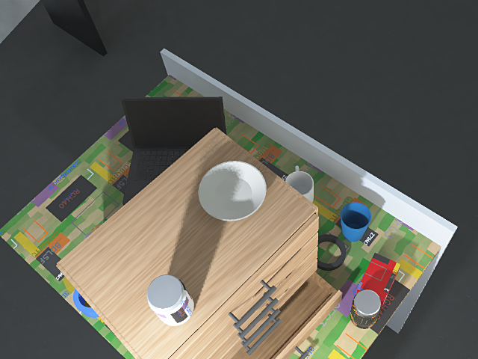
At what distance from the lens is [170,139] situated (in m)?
1.739

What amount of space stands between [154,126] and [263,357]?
77.6cm

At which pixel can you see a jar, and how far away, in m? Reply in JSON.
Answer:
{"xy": [365, 309], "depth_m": 1.319}

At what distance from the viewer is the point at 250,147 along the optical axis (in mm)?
1746

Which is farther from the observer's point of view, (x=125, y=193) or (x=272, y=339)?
(x=125, y=193)

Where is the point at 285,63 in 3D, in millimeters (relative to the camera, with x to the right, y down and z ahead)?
(270, -671, 3121)

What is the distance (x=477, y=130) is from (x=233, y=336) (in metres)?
2.047

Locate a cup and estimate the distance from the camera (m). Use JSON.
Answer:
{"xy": [355, 220], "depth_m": 1.552}

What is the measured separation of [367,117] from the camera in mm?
2869

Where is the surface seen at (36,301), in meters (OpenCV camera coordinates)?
(-0.954, 0.573, 2.554)

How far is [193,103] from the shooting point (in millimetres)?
1638

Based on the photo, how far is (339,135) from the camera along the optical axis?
282.9 centimetres

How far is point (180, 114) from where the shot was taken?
1.671 metres

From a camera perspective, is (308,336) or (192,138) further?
(192,138)

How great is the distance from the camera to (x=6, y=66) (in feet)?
11.025

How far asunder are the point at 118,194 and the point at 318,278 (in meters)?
0.691

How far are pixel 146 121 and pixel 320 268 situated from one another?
2.297 feet

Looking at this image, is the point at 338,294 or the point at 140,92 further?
the point at 140,92

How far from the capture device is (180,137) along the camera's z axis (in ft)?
5.671
